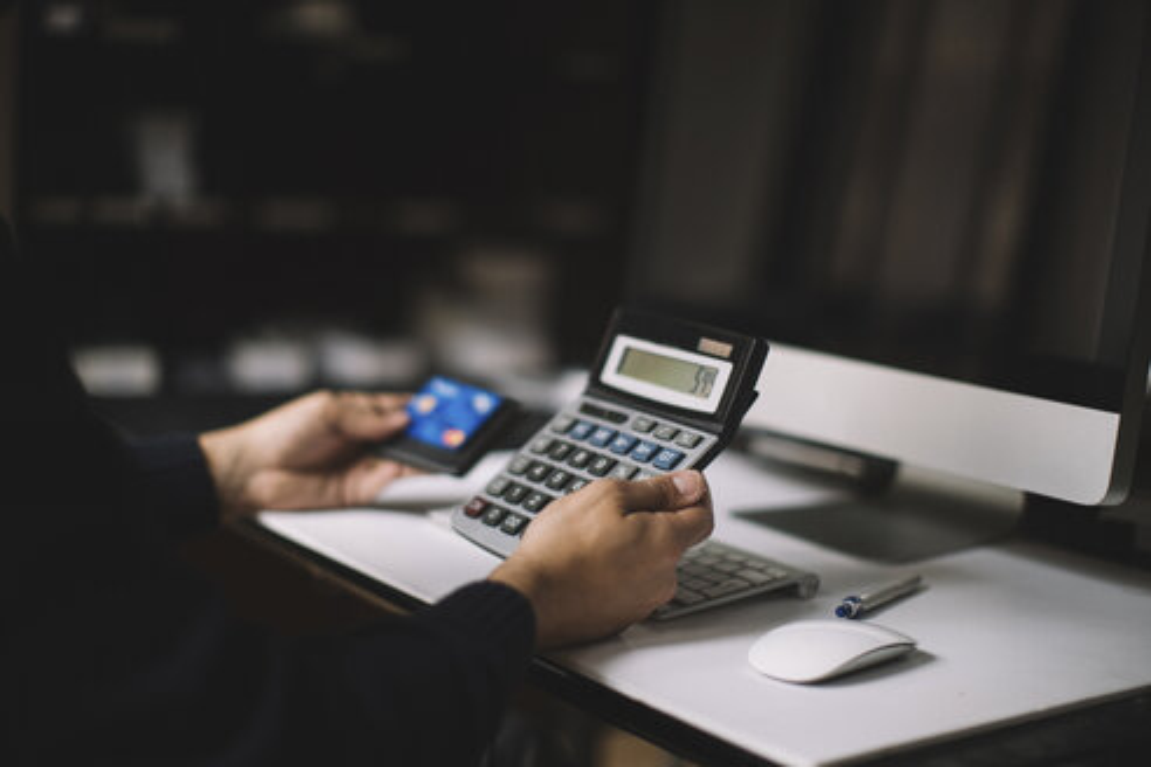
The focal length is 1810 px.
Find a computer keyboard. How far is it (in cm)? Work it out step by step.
Position in the image: (728, 578)
Opposite edges: (651, 616), (817, 576)
Span in the image = √((817 − 651)² + (616 − 576)²) = 171 px
True span ≈ 10.9 cm
Depth = focal length × true span / span in the image = 1810 × 10.9 / 171 = 115.4 cm
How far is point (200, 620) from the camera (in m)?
0.908
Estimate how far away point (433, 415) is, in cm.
129.6
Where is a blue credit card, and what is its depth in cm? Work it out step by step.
Position in the image: (450, 412)
Opposite edges: (408, 426), (501, 401)
Span in the image = √((501 − 408)² + (426 − 401)²) = 96 px
True span ≈ 6.9 cm
Depth = focal length × true span / span in the image = 1810 × 6.9 / 96 = 130.1 cm
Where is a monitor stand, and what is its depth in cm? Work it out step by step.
Position in the image: (894, 513)
Opposite edges: (733, 510), (1021, 517)
Span in the image = √((1021 − 733)² + (517 − 510)²) = 288 px
True span ≈ 21.6 cm
Depth = focal length × true span / span in the image = 1810 × 21.6 / 288 = 135.8 cm
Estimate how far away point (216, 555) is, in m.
1.673
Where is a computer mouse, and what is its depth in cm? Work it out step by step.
Position in the image: (824, 648)
Opposite edges: (747, 658), (913, 639)
Span in the image = √((913 − 747)² + (658 − 639)²) = 167 px
True span ≈ 9.6 cm
Depth = focal length × true span / span in the image = 1810 × 9.6 / 167 = 104.0 cm
